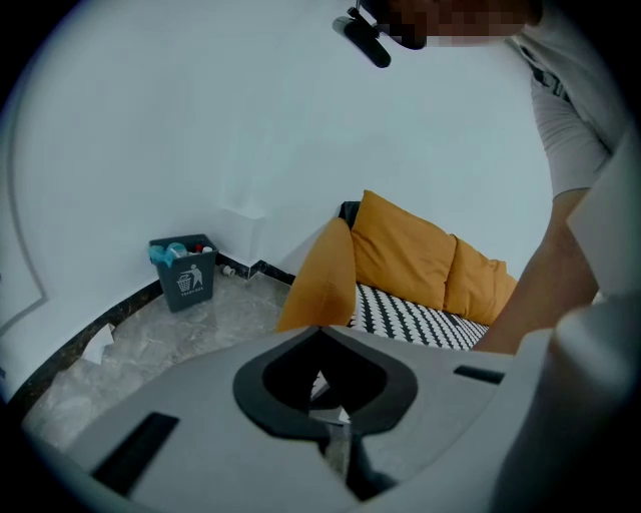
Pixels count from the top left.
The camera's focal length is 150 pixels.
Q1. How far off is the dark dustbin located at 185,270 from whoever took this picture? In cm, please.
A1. 51.1 centimetres.

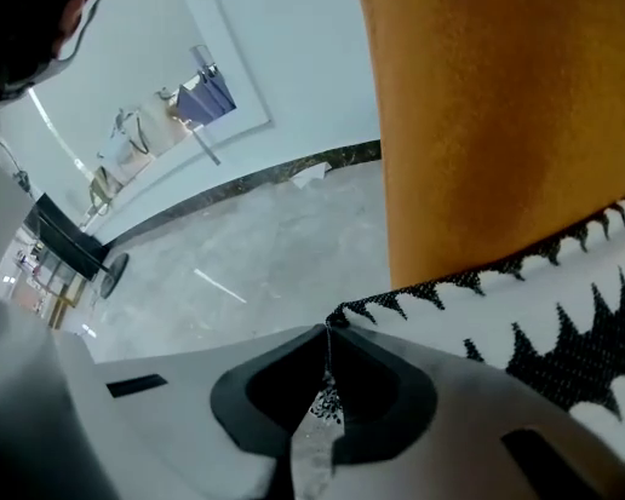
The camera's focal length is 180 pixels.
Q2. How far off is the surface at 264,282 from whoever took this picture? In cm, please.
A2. 62.4 centimetres.

